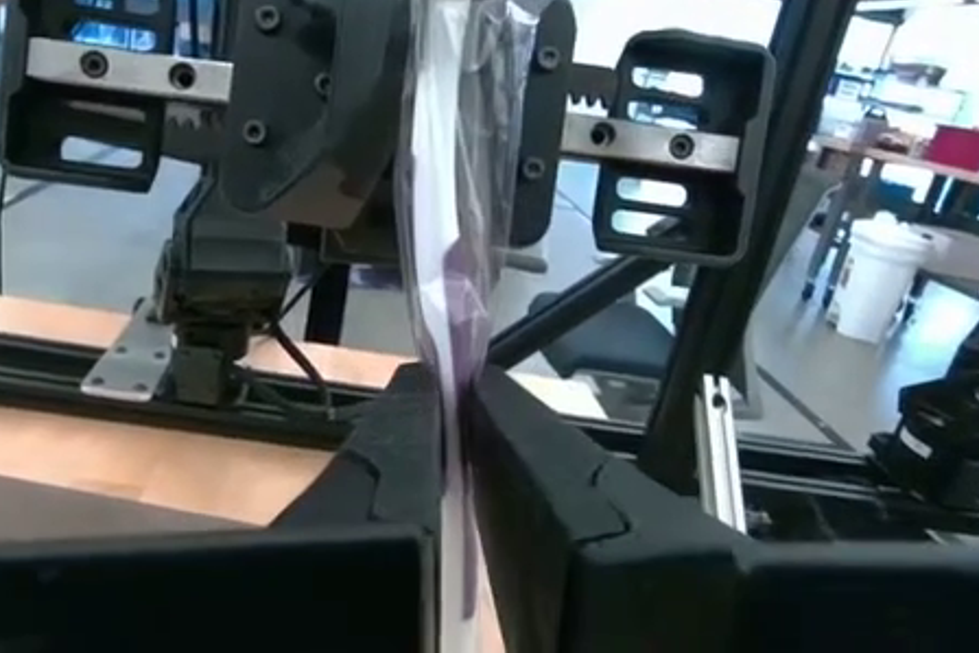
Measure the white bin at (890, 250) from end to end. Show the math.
Actual size ≈ 64.3 cm
Edge pixels: (839, 333), (902, 223)
Size in the image = sqrt((902 - 839)^2 + (333 - 223)^2) = 127 px
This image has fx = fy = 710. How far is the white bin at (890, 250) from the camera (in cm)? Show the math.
Distance from the camera = focal length * actual size / size in the image = 710 * 64.3 / 127 = 359.5 cm
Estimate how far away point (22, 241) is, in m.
3.073
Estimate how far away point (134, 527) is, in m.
0.315
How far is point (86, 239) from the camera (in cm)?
320.2
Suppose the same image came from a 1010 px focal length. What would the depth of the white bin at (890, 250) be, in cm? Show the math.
Distance from the camera = focal length * actual size / size in the image = 1010 * 64.3 / 127 = 511.4 cm
